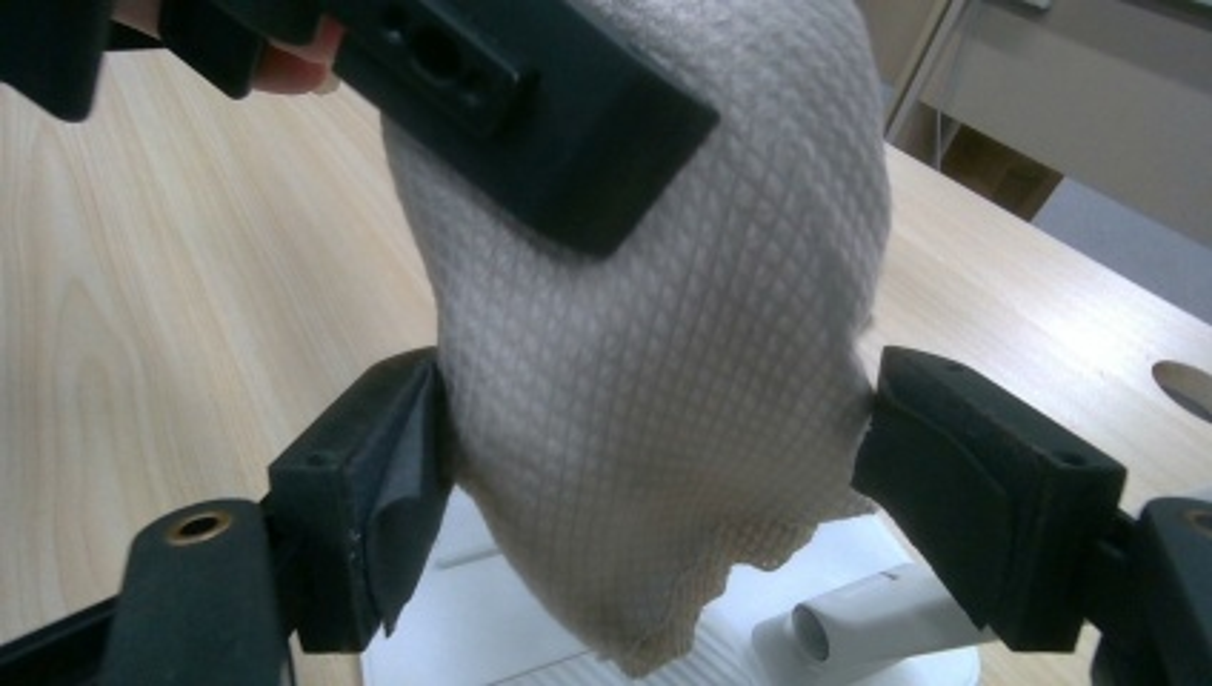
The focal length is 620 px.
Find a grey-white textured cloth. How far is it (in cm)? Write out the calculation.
Position in the image: (658, 381)
Edge pixels: (444, 373), (872, 282)
Size in pixels = √((872 − 444)² + (373 − 282)²) = 438 px
Actual size ≈ 6.2 cm
Depth = focal length × actual size / size in pixels = 620 × 6.2 / 438 = 8.8 cm
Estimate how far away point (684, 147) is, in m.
0.073
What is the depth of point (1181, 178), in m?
1.222
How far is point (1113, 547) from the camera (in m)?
0.065
